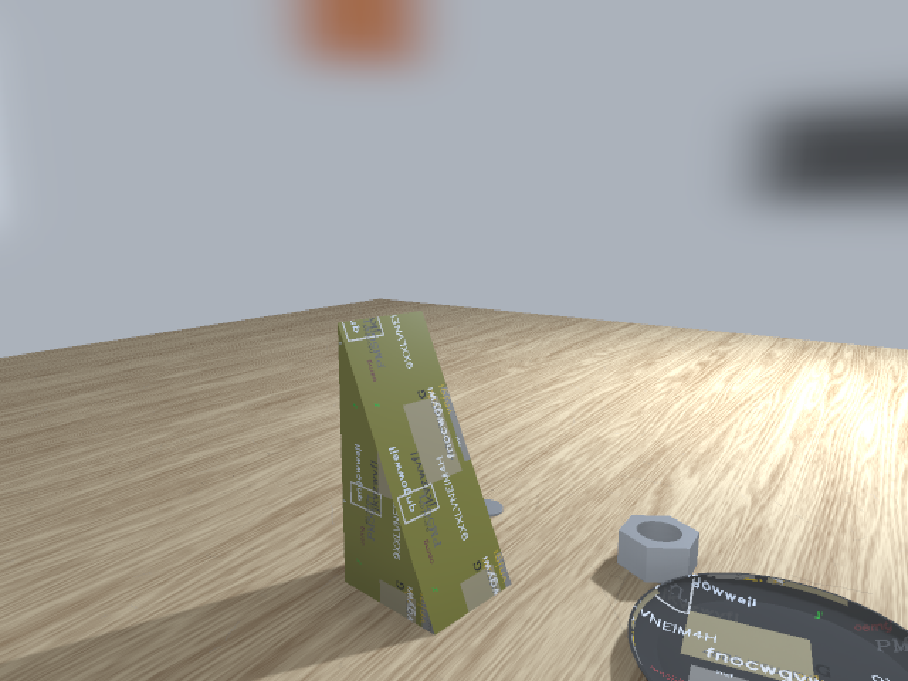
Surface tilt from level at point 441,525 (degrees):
65 degrees
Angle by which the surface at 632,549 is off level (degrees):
89 degrees
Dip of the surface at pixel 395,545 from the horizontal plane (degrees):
90 degrees
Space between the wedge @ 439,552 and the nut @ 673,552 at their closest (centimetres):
6.5 cm
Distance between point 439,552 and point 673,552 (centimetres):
12.6 cm
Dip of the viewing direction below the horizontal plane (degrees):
11 degrees
